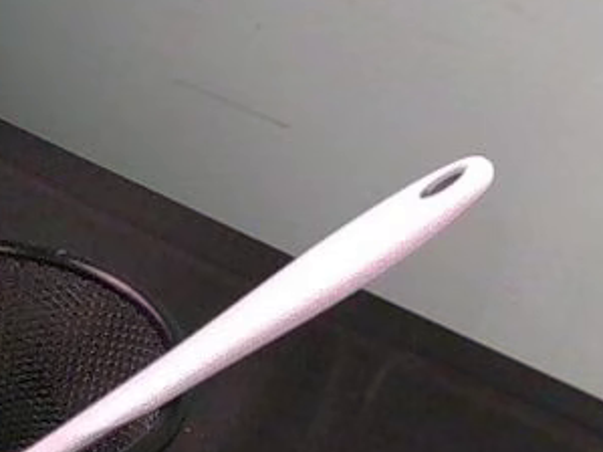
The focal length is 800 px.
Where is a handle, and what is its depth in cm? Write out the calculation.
Position in the image: (394, 229)
Edges: (228, 310), (254, 350)
Size in the image = sqrt((254 - 228)**2 + (350 - 310)**2) = 48 px
Physical size ~ 1.0 cm
Distance from the camera = focal length * physical size / size in the image = 800 * 1.0 / 48 = 16.7 cm
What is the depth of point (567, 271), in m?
0.72
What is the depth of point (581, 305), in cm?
72.8
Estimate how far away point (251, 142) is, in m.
0.77
